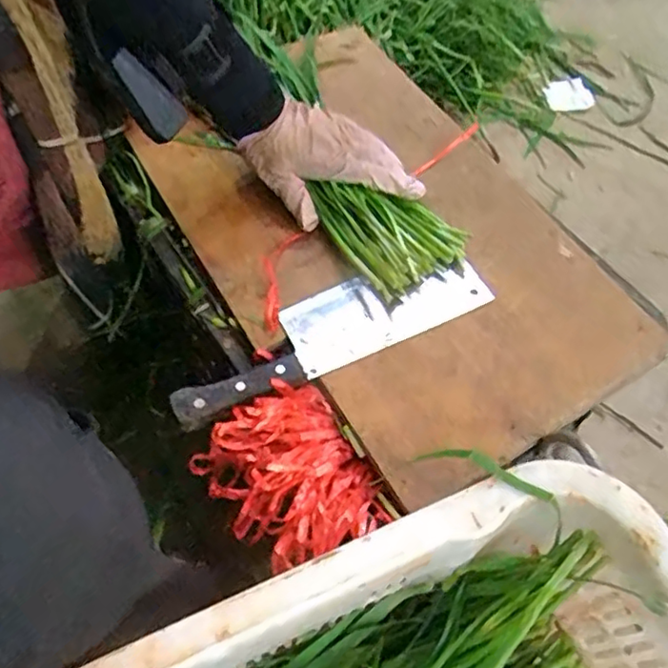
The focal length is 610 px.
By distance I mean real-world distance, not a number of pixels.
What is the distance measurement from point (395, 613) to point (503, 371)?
0.19 meters

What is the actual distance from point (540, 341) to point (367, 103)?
0.32m

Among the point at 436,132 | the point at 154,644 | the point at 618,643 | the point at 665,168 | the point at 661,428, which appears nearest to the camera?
the point at 154,644

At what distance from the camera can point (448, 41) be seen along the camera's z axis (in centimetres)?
104.6

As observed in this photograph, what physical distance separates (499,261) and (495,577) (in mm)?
262

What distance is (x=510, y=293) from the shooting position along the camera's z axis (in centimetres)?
51.3

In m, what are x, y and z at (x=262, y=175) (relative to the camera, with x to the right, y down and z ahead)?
(-0.061, -0.136, 0.530)

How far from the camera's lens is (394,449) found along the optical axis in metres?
0.44

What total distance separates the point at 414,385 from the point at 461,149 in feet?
0.86

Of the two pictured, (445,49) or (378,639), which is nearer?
(378,639)

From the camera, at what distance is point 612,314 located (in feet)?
1.64

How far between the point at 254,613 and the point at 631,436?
61.3 cm

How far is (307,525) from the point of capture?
389mm

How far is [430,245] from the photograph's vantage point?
511mm

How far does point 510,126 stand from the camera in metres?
0.99

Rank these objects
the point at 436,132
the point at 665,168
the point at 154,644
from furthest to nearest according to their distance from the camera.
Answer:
1. the point at 665,168
2. the point at 436,132
3. the point at 154,644

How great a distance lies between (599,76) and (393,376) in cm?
91.1

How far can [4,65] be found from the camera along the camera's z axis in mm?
447

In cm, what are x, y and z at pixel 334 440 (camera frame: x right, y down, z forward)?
(0.1, 7.7, 44.4)

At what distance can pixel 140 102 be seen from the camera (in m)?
0.46

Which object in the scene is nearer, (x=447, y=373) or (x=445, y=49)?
(x=447, y=373)

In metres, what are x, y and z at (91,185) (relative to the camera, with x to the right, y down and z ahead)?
(-0.207, -0.127, 0.531)

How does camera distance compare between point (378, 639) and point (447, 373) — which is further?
point (447, 373)
